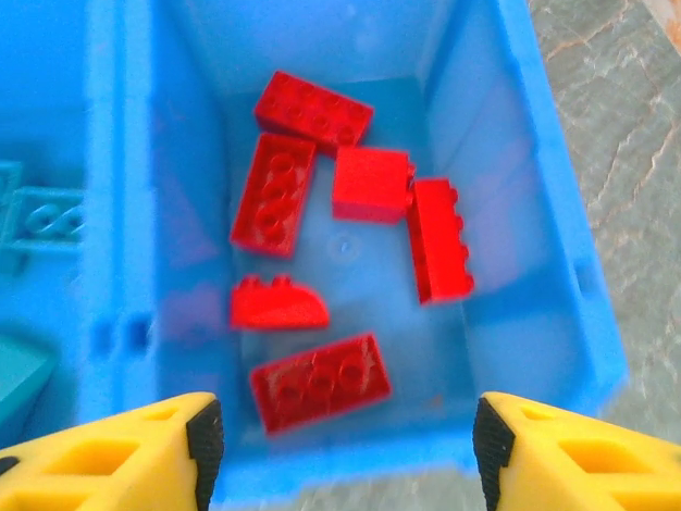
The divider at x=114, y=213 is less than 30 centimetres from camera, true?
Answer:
Yep.
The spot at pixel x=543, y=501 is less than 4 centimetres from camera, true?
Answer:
Nope.
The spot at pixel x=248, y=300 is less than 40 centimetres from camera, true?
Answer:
Yep.
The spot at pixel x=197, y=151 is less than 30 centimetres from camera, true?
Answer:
Yep.
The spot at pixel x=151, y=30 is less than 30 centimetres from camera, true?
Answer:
Yep.
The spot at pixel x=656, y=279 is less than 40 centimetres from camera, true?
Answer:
Yep.
